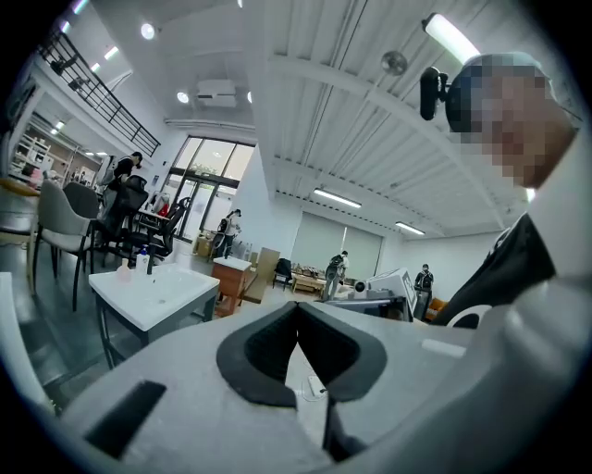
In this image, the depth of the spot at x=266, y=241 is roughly 4.58 m.
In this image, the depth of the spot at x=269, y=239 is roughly 4.60 m.
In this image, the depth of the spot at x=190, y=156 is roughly 4.66 m.
